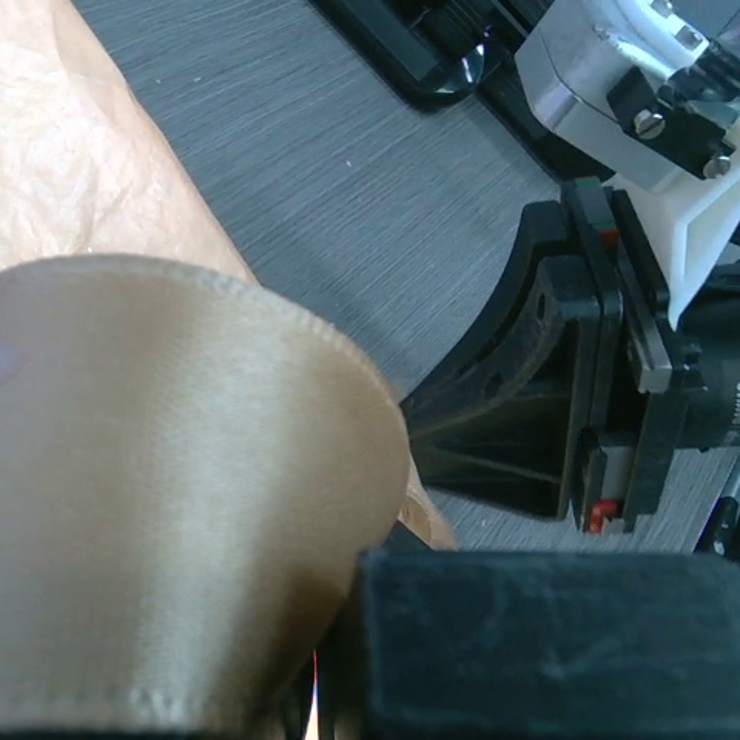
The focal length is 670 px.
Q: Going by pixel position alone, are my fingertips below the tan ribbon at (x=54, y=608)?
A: no
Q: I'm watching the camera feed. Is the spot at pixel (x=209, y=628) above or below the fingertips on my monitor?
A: below
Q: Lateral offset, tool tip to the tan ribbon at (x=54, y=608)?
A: left 1.0 cm
